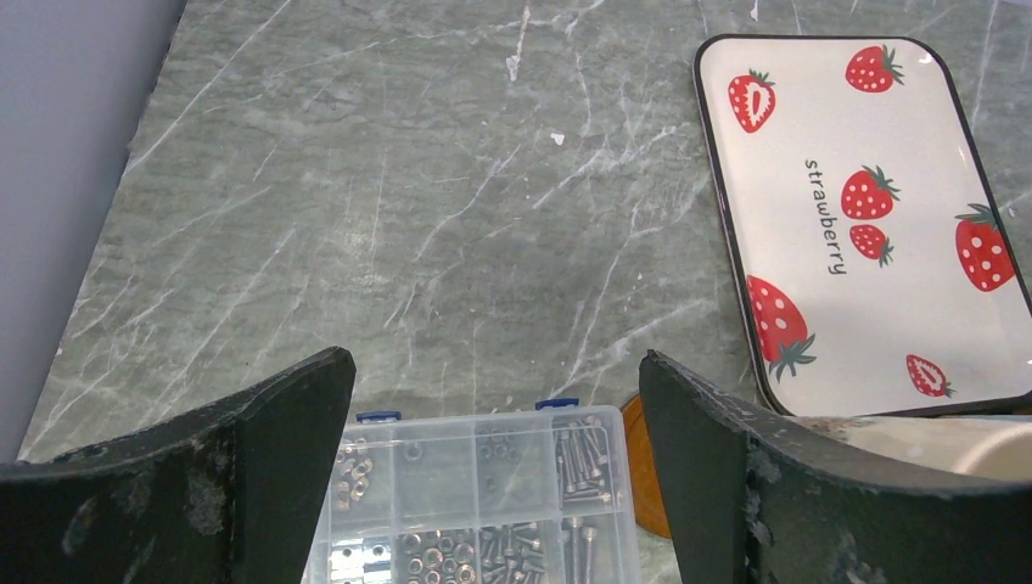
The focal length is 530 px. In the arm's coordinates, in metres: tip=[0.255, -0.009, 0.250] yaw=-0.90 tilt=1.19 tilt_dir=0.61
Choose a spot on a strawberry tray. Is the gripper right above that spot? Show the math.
Strawberry tray: pixel (882, 292)
Going straight down, the gripper lands at: (455, 415)
Error right in the image ≈ 0.360 m
Error up in the image ≈ 0.108 m
Image right, in the arm's axes = (cos(yaw), sin(yaw)) = (cos(-0.90), sin(-0.90)) = (0.622, -0.783)
Image up, in the arm's axes = (-sin(yaw), cos(yaw)) = (0.783, 0.622)
Move = error right * image right + error up * image up = 0.360 * (0.622, -0.783) + 0.108 * (0.783, 0.622) = (0.308, -0.215) m
Target = tip + move = (0.255, -0.009) + (0.308, -0.215) = (0.563, -0.224) m
Length of the move = sqrt(0.308^2 + (-0.215)^2) = 0.376 m
Lined up (within 0.02 m)? 0.376 >= 0.02, so no
